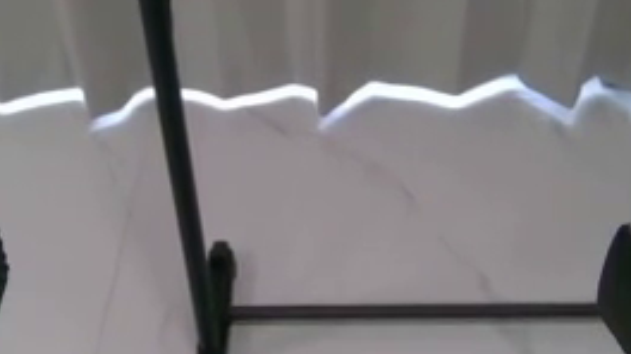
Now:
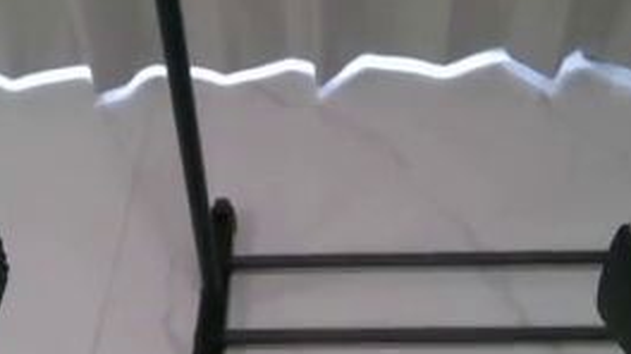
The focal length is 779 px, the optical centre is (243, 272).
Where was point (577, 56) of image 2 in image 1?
[594, 83]
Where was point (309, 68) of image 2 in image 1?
[312, 94]
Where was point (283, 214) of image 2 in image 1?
[285, 259]
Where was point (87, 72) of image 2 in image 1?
[80, 96]
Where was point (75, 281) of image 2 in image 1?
[63, 331]
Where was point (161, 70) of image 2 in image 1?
[156, 96]
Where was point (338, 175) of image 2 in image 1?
[343, 214]
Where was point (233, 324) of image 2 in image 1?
out of view
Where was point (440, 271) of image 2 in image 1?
[454, 323]
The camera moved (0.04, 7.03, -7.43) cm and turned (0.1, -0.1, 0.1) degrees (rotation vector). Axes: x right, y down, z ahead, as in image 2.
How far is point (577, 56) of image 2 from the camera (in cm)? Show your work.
Same point in image 1: (594, 83)
Lens distortion: small
Without the rotation = (594, 83) rotated by (-0.1, 0.1, -0.1) degrees = (595, 84)
Parallax in y = 84 − 56 = 28 px
Pixels from centre = 84 − 272 = -188 px
Depth = (focal length × move down − pixels from centre × move ahead) / parallax = (779 × 7.03 − (-188) × (-7.43)) / 28 = (5476.37 − 1396.84) / 28 = 4079.53 / 28 = 145.7 cm
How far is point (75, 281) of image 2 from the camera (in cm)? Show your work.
Same point in image 1: (63, 331)
Lens distortion: small
Without the rotation = (63, 331) rotated by (-0.1, 0.1, -0.1) degrees = (65, 333)
Parallax in y = 333 − 281 = 52 px
Pixels from centre = 333 − 272 = 61 px
Depth = (focal length × move down − pixels from centre × move ahead) / parallax = (779 × 7.03 − 61 × (-7.43)) / 52 = (5476.37 − (-453.23)) / 52 = 5929.6 / 52 = 114.0 cm
